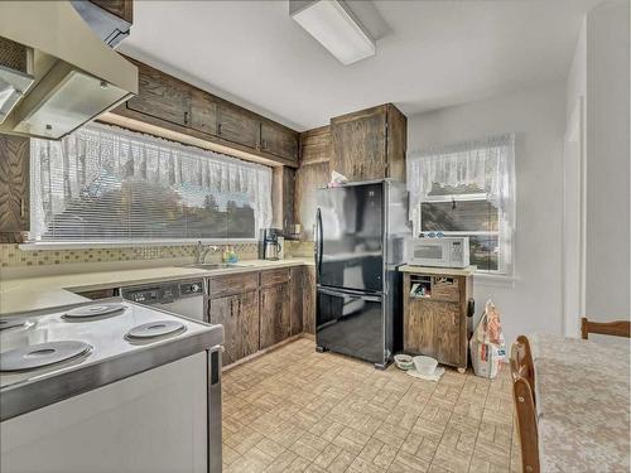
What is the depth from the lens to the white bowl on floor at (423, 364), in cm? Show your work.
Edges: (413, 365), (437, 365)
Physical size parallel to the image plane ≈ 21.4 cm
Apparent size = 437 − 413 = 24 px
Focal length ≈ 300 px
Depth = focal length × physical size / apparent size = 300 × 21.4 / 24 = 267.5 cm
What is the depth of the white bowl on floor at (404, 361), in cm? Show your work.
Edges: (394, 362), (413, 362)
Physical size parallel to the image plane ≈ 17.0 cm
Apparent size = 413 − 394 = 19 px
Depth = focal length × physical size / apparent size = 300 × 17.0 / 19 = 268.4 cm
